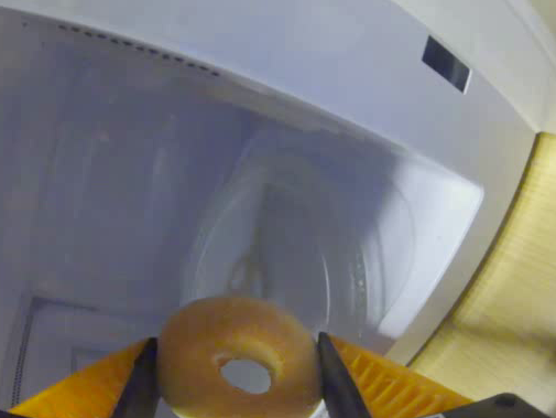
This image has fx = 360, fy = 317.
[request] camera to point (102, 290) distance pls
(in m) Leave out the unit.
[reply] 0.294
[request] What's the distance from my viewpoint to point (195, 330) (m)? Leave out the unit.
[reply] 0.116
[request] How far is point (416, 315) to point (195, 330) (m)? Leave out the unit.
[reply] 0.093
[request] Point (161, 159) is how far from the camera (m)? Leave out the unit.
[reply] 0.272
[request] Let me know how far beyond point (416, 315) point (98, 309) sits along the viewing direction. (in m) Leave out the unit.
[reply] 0.159
